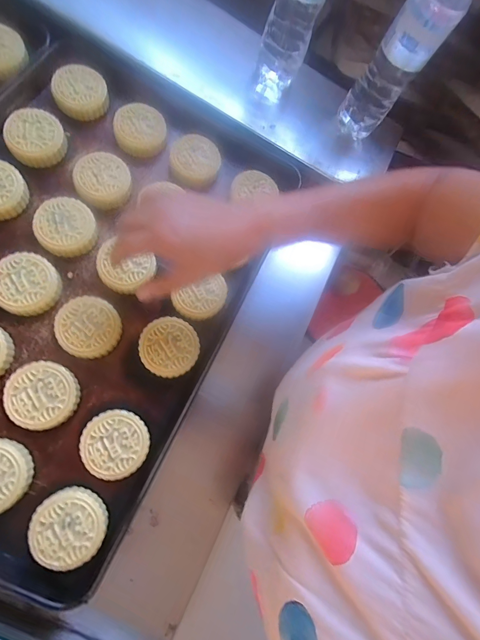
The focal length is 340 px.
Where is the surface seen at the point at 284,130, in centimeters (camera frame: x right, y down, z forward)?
(6.7, -28.6, 51.1)

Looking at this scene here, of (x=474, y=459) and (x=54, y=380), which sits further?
(x=54, y=380)

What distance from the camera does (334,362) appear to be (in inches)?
11.26

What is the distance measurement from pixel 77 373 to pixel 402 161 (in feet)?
2.422

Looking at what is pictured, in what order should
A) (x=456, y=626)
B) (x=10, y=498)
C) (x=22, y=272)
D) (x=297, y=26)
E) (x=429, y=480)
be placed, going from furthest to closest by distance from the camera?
(x=297, y=26), (x=22, y=272), (x=10, y=498), (x=429, y=480), (x=456, y=626)

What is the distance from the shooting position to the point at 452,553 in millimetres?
167

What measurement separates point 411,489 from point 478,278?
5.40 inches

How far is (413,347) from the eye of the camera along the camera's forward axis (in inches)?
9.00

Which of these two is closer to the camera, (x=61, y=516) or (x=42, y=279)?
(x=61, y=516)

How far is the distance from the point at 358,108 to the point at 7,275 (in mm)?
529

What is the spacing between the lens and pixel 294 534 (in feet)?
0.785

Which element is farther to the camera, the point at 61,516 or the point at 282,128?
the point at 282,128

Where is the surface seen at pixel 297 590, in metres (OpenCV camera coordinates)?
(0.037, 0.172, 0.216)

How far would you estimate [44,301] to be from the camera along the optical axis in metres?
0.397

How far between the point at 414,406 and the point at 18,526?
0.426 m

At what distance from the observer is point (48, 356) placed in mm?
401

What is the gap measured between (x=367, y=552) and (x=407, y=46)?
0.525 metres

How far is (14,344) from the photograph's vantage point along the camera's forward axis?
396 mm

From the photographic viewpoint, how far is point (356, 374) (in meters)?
0.251

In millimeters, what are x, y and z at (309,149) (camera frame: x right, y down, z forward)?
(105, -258, 514)

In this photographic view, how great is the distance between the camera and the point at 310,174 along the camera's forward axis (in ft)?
1.681

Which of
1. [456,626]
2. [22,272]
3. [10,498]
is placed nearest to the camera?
[456,626]

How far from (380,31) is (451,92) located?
0.170 m
